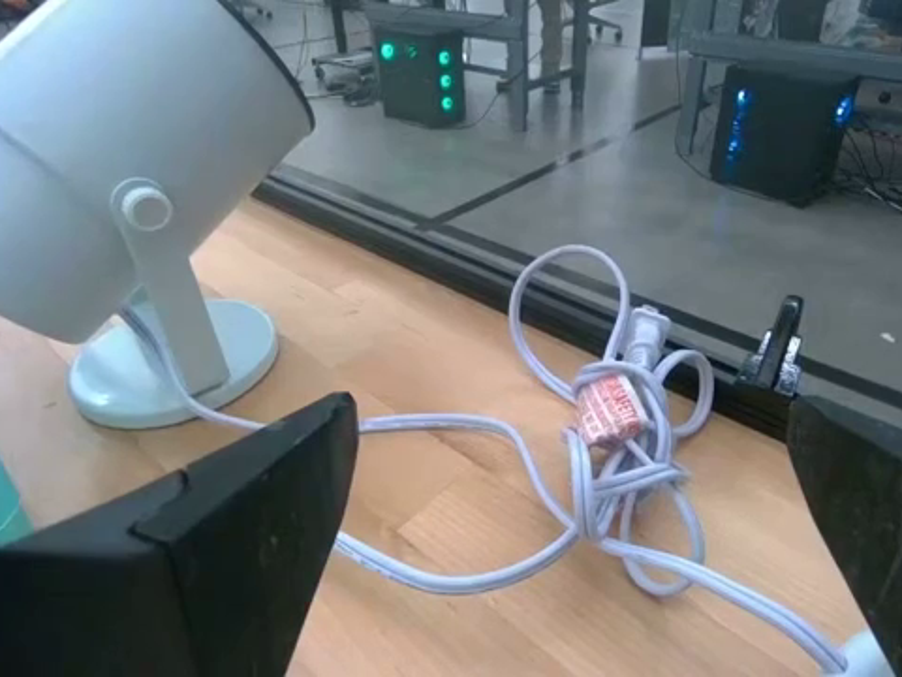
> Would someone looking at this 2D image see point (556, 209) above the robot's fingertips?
Yes
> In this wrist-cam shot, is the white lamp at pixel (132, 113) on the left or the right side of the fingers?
Left
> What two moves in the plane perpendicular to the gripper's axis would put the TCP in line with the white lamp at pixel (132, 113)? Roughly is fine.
6 in left and 2 in up
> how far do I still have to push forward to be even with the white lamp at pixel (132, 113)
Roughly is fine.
About 6 in
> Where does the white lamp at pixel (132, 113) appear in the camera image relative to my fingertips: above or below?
Above
